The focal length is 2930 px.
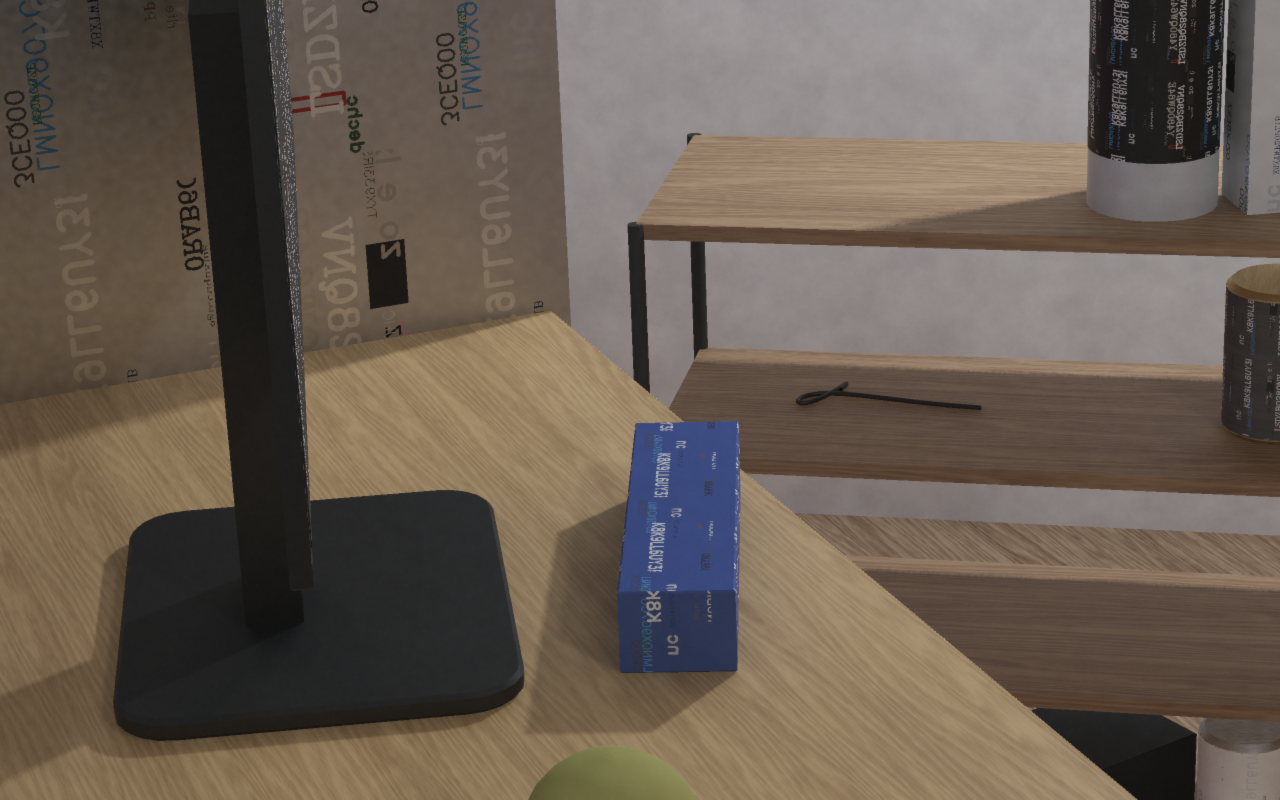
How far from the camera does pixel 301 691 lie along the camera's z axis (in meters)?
1.204

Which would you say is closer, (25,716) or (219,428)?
(25,716)

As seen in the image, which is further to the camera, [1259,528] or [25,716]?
[1259,528]

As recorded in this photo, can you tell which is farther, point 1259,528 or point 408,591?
point 1259,528

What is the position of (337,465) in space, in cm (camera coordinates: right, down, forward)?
(-15.1, 3.3, 145.8)

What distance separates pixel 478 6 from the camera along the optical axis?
158.6cm

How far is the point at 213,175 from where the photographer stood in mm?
1190

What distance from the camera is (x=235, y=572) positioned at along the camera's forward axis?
131.7 centimetres

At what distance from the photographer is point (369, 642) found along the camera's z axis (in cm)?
124.5

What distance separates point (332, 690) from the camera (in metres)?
1.204

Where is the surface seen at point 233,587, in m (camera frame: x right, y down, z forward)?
(-0.181, 0.083, 1.302)

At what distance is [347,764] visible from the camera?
1165mm

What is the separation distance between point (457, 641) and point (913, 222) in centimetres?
80.2

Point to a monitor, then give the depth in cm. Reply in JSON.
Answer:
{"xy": [377, 558], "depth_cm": 132.6}

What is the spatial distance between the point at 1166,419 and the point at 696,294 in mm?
375

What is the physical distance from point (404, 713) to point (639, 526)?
14.7cm

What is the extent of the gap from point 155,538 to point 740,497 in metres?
0.277

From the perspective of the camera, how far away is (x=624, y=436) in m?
1.480
